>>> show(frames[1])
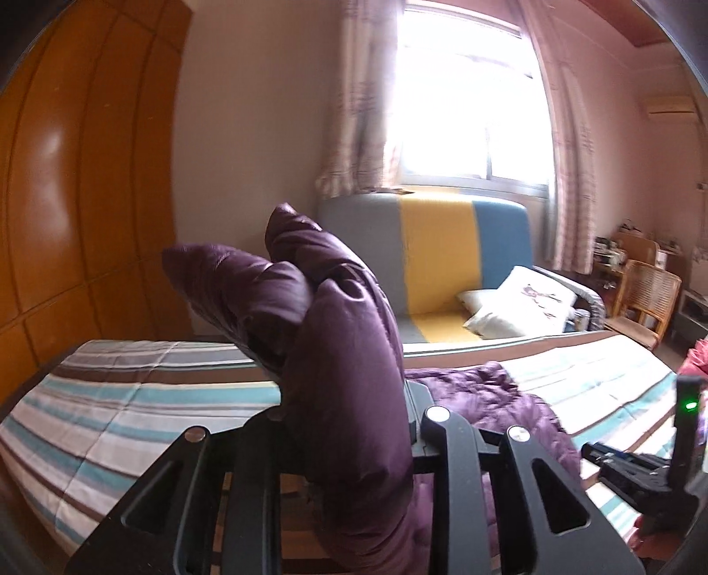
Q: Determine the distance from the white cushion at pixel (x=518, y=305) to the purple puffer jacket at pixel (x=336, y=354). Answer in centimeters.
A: 93.6cm.
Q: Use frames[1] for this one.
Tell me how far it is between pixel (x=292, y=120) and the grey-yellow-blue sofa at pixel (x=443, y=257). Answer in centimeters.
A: 108.1cm.
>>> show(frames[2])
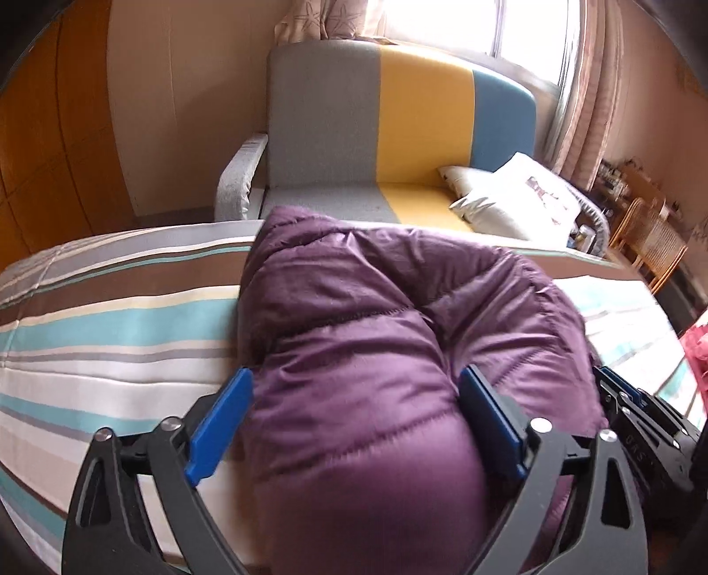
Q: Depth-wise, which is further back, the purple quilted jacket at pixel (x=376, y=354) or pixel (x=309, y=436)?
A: The purple quilted jacket at pixel (x=376, y=354).
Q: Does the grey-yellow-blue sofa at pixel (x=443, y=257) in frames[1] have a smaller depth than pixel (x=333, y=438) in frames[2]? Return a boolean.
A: False
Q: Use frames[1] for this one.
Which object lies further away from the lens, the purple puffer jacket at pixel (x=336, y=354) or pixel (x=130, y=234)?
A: Pixel (x=130, y=234).
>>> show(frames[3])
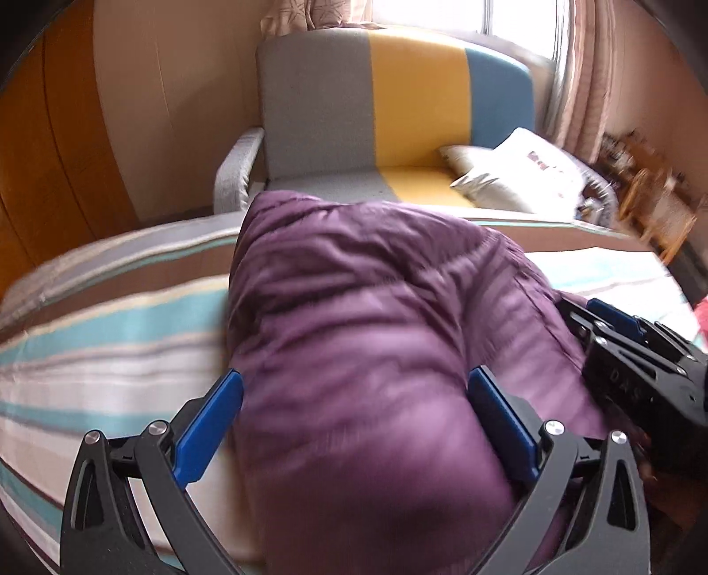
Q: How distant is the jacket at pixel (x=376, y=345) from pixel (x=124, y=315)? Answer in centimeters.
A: 25.2cm.
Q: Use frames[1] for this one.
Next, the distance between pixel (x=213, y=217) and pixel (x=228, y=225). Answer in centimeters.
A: 11.9cm.
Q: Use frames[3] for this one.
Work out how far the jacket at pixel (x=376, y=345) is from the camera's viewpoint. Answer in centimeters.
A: 10.7cm.
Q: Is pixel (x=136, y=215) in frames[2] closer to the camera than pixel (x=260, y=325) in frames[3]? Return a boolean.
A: False
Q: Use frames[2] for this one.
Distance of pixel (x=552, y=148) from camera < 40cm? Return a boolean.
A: False
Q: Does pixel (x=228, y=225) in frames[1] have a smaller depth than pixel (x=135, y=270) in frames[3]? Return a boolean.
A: False
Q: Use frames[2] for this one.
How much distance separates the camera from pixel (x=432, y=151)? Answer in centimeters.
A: 86.7cm.
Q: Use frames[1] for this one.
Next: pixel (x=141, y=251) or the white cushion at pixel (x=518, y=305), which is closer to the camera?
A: The white cushion at pixel (x=518, y=305).
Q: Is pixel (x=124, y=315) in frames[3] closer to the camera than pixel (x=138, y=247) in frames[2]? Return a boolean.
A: True
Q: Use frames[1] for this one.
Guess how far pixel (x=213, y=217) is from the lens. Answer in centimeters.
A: 139.3cm.
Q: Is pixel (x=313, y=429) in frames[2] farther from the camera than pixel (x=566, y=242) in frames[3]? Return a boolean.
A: False
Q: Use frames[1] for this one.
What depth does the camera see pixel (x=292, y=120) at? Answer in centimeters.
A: 122.7cm.
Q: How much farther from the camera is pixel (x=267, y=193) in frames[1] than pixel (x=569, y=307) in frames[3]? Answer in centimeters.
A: 122.3cm.
